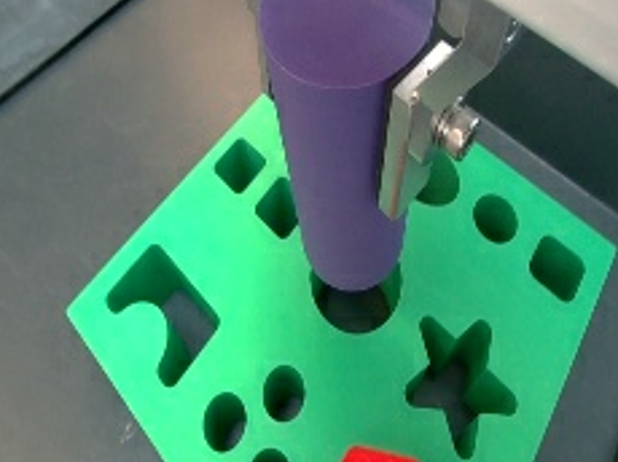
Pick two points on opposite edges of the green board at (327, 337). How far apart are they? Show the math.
Physical size ≈ 24.5 cm
Edge pixels: (120, 255), (547, 425)
Size in the image = √((547 − 120)² + (425 − 255)²) = 460 px
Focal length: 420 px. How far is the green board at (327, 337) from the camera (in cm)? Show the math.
Depth = focal length × physical size ÷ size in the image = 420 × 24.5 ÷ 460 = 22.4 cm
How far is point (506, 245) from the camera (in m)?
0.25
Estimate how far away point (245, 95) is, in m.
0.37
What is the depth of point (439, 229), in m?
0.25
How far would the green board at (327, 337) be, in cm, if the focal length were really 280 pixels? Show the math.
Depth = focal length × physical size ÷ size in the image = 280 × 24.5 ÷ 460 = 14.9 cm
